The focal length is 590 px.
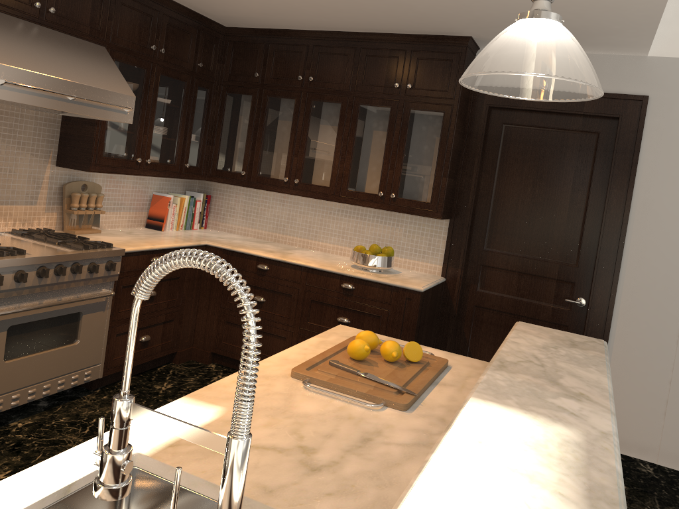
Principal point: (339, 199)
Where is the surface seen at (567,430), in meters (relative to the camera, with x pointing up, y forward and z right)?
(-0.48, 1.22, 0.48)

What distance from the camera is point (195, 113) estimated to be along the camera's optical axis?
4568 millimetres

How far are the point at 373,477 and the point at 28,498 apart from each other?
676 millimetres

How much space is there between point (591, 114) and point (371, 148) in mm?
1505

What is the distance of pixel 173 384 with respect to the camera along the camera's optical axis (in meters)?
3.92

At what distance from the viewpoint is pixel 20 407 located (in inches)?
130

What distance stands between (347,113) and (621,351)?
2470 mm

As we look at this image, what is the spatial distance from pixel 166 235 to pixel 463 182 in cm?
224

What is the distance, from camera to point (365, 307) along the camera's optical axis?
3901 mm

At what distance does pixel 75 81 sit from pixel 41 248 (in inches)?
36.9

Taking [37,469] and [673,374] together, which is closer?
[37,469]

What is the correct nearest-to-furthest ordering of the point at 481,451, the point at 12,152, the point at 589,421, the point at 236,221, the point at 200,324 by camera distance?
the point at 481,451 → the point at 589,421 → the point at 12,152 → the point at 200,324 → the point at 236,221

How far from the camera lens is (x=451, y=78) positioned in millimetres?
4000

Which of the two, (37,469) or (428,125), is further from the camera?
(428,125)

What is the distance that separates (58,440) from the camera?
299 cm

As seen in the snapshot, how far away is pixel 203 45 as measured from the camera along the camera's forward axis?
14.8 ft

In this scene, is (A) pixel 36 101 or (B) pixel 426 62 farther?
(B) pixel 426 62

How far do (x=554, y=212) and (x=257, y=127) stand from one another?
2.30m

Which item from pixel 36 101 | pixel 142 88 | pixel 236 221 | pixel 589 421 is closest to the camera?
pixel 589 421

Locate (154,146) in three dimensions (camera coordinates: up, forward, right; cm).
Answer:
(38, 420, -133)

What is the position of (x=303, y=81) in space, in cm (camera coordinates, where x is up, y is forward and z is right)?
(90, 445, -27)

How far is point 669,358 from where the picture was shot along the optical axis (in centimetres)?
373

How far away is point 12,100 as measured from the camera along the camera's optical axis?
282 centimetres
